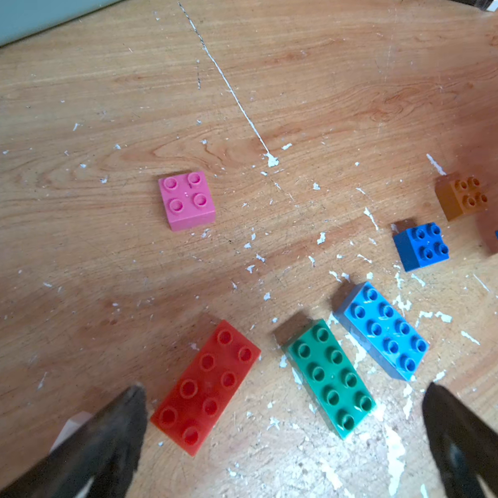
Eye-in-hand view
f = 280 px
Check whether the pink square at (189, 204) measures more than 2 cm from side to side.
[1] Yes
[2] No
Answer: 1
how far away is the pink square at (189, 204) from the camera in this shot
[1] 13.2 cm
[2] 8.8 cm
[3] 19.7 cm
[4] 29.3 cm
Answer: 3
